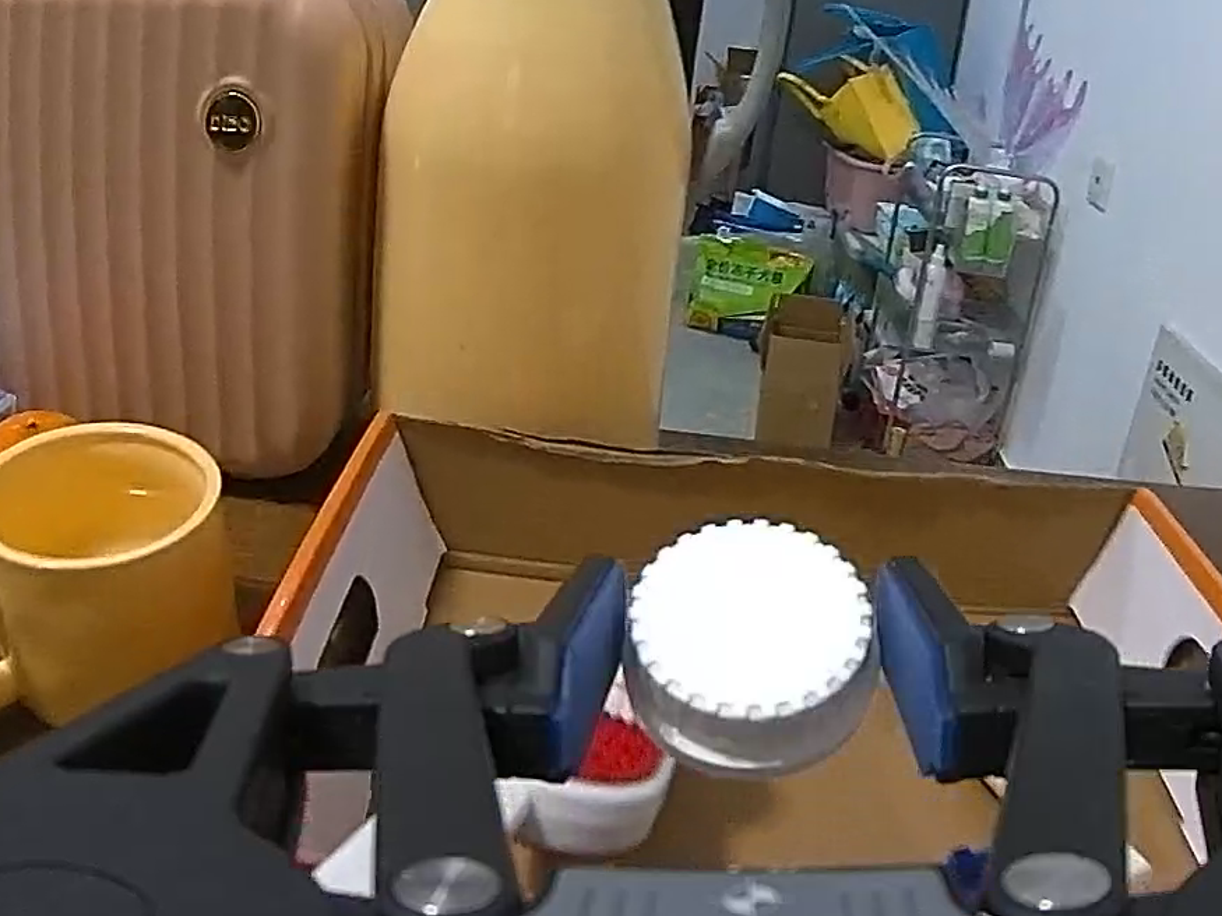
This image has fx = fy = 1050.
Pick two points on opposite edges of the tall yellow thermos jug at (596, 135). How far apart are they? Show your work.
Actual size ≈ 14.9 cm
Edge pixels: (390, 93), (728, 163)
Size in the image = √((728 − 390)² + (163 − 93)²) = 345 px
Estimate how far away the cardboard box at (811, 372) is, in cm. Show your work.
Actual size ≈ 17.4 cm
Edge pixels: (761, 368), (844, 375)
Size in the image = √((844 − 761)² + (375 − 368)²) = 83 px
Depth = focal length × actual size / size in the image = 1050 × 17.4 / 83 = 220.1 cm
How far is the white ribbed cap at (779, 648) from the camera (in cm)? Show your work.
Actual size ≈ 3.3 cm
Edge pixels: (627, 648), (874, 648)
Size in the image = 874 − 627 = 247 px
Depth = focal length × actual size / size in the image = 1050 × 3.3 / 247 = 14.0 cm
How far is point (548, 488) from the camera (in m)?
0.418
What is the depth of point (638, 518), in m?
0.426
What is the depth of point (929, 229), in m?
2.117
